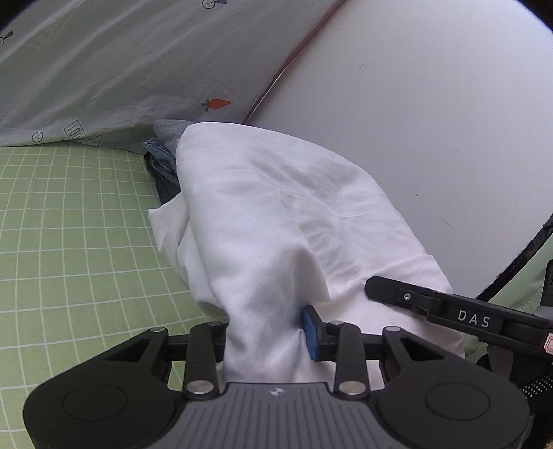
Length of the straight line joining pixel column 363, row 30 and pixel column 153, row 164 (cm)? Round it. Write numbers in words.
Fifty-five centimetres

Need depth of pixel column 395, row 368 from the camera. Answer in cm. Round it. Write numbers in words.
Seven centimetres

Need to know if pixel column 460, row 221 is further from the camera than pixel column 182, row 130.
No

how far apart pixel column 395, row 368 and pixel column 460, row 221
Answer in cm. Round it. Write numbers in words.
Thirty-seven centimetres

